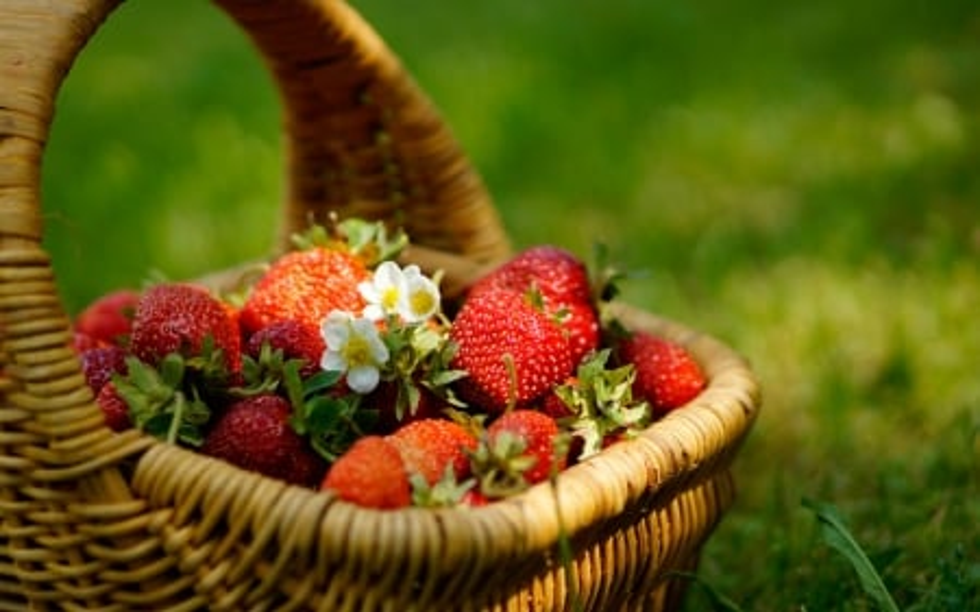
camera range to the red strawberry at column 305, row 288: 69.6 cm
